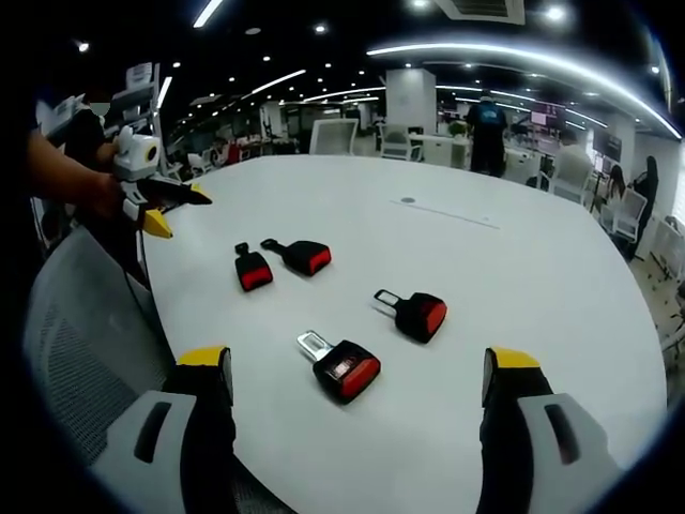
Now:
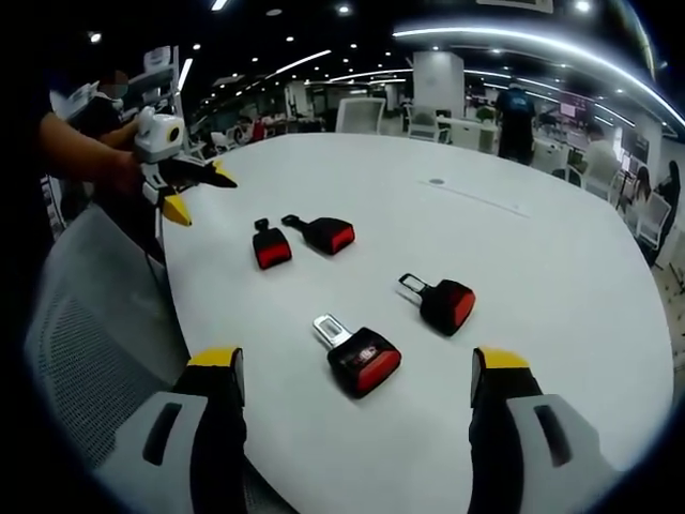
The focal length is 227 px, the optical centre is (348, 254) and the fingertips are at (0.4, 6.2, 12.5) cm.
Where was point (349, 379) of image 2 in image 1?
[334, 387]
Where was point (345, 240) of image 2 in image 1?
[322, 261]
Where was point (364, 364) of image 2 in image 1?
[347, 372]
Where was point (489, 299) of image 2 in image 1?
[461, 307]
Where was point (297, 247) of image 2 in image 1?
[277, 270]
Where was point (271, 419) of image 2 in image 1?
[264, 428]
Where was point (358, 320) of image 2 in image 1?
[338, 335]
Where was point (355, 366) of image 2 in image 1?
[339, 374]
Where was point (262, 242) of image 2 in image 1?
[244, 266]
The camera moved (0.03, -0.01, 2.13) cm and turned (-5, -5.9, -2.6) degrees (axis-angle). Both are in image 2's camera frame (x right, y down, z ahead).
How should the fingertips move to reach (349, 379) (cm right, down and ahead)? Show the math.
In image 1: (334, 387)
Lens distortion: too large to triangulate
Estimated depth ≈ 15.9 cm
Right of the camera ≈ 0.1 cm
Down from the camera ≈ 9.9 cm
From the fingertips = (right, down, depth) − fingertips = (0.1, 9.9, 15.9) − (0.4, 6.2, 12.5) = (-0.3, 3.7, 3.4) cm
Between the fingers? no
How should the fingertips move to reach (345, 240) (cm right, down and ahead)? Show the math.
In image 1: (322, 261)
Lens distortion: small
Without the rotation = (322, 261) rotated by (5, 5.9, 2.6) degrees = (346, 241)
Shift in x = 346 − 345 = 1 px, too small to triangulate
Estimated depth ≈ 32.8 cm
Right of the camera = (x − centre x) × depth ÷ focal length = (345 − 348) × 32.8 ÷ 227 = -0.4 cm
Down from the camera = (y − centre y) × depth ÷ focal length = (240 − 254) × 32.8 ÷ 227 = -2.0 cm
From the fingertips = (right, down, depth) − fingertips = (-0.4, -2.0, 32.8) − (0.4, 6.2, 12.5) = (-0.8, -8.2, 20.3) cm
Between the fingers? no
